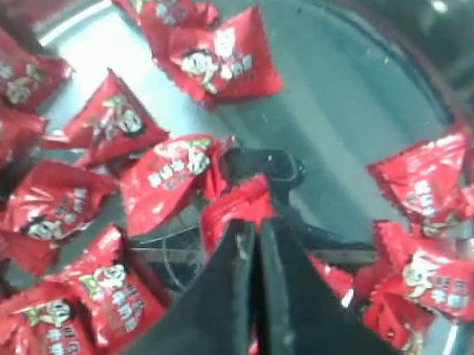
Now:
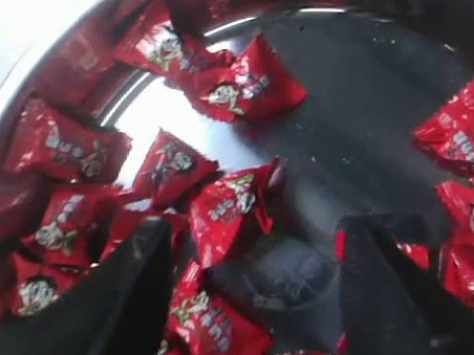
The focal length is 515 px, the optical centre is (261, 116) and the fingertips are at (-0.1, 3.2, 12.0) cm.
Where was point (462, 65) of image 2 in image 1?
[443, 110]
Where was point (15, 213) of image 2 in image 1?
out of view
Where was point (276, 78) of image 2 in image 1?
[259, 62]
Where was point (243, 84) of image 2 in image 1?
[224, 60]
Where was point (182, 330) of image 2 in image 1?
[91, 303]
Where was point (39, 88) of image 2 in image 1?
out of view
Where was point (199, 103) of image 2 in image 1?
[168, 64]
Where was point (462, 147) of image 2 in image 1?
[422, 198]
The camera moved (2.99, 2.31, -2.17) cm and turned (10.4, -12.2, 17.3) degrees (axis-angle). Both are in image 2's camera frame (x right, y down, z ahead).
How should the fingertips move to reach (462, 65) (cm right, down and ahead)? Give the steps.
Match in image 1: (443, 110)
Lens distortion: small
With the camera's turn undone = (443, 110) rotated by (-10.4, 12.2, -17.3) degrees = (582, 129)
Disparity in x = 582 - 462 = 120 px
Pixels from centre = 582 - 261 = 321 px
Depth = (focal length × move right - pixels from centre × move ahead) / disparity = (515 × 2.99 - 321 × (-2.17)) / 120 = (1539.85 - (-696.57)) / 120 = 2236.42 / 120 = 18.6 cm
Right of the camera = (x - centre x) × depth / focal length = (462 - 261) × 18.6 / 515 = 7.3 cm
Down from the camera = (y - centre y) × depth / focal length = (65 - 116) × 18.6 / 515 = -1.8 cm
From the fingertips = (right, down, depth) - fingertips = (7.3, -1.8, 18.6) - (-0.1, 3.2, 12.0) = (7.4, -5.0, 6.6) cm
Between the fingers? no
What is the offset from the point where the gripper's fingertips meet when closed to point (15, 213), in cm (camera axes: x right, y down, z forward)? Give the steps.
Match in image 1: out of view, so can't triangulate
Depth ≈ 20.1 cm
Right of the camera = (x - centre x) × depth / focal length = (15 - 261) × 20.1 / 515 = -9.6 cm
Down from the camera = (y - centre y) × depth / focal length = (213 - 116) × 20.1 / 515 = 3.8 cm
From the fingertips = (right, down, depth) - fingertips = (-9.6, 3.8, 20.1) - (-0.1, 3.2, 12.0) = (-9.5, 0.6, 8.1) cm
Between the fingers? no
